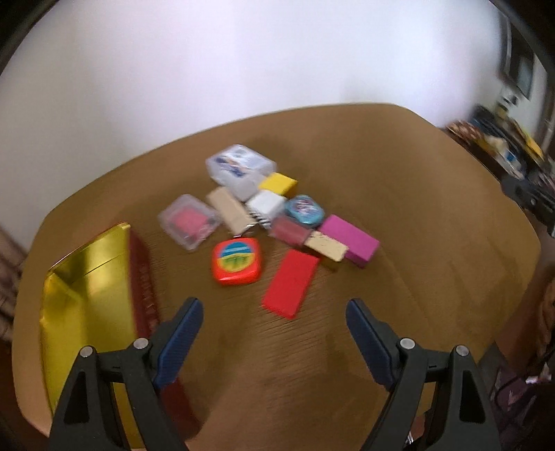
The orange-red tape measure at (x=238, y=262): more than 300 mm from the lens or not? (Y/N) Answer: N
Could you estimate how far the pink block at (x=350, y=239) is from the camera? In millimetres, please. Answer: 211
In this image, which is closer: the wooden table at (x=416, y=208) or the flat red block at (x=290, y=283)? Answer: flat red block
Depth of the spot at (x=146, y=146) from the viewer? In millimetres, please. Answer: 470
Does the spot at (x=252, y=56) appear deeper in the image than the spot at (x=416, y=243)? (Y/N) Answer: Y
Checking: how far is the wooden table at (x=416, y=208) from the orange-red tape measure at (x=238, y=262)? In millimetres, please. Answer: 226
